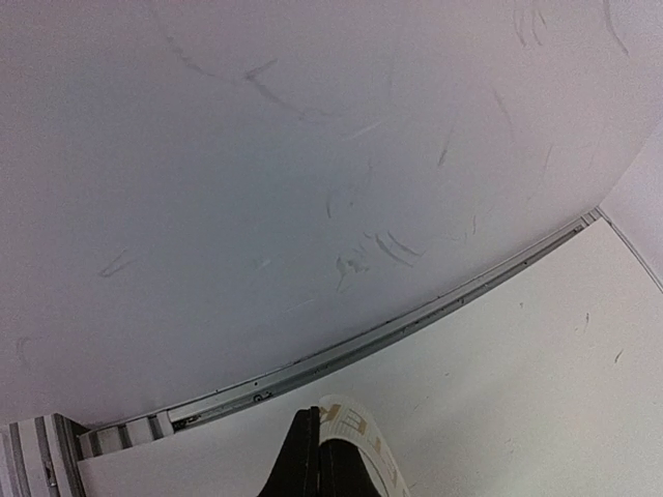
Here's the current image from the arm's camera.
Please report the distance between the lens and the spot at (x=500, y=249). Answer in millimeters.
316
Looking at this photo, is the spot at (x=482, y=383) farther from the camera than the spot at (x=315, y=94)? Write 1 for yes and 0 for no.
1
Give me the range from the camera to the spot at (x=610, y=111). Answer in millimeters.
210
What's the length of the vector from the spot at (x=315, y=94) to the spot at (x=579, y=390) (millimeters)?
359
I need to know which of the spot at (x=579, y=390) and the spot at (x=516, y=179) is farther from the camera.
spot at (x=579, y=390)
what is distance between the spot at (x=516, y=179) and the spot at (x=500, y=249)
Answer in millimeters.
120
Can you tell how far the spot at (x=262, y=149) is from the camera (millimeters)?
110
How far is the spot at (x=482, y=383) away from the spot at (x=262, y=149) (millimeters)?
271
